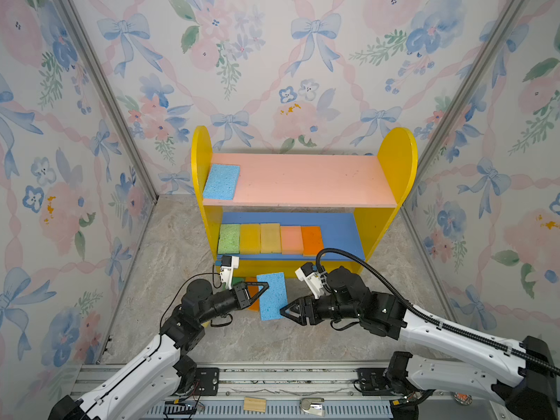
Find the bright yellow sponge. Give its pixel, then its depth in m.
(250, 242), 0.873 m
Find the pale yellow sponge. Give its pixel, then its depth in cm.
(270, 233), 89.2 cm
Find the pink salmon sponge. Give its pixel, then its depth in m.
(292, 244), 0.859 m
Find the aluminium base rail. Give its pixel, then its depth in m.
(341, 391), 0.744 m
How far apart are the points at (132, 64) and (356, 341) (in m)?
1.132
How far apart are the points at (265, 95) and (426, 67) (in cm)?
52.4
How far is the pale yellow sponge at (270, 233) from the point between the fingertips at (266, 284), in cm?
21.7
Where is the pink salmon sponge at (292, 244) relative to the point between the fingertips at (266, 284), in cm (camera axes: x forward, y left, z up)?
13.5, -8.5, 10.2
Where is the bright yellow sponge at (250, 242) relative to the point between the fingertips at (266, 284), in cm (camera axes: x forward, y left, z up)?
14.9, 5.2, 10.7
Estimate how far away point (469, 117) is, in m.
0.881
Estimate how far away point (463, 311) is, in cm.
90.3
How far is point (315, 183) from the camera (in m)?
0.698
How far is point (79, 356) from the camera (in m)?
0.774
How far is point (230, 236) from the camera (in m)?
0.890
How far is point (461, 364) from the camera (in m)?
0.552
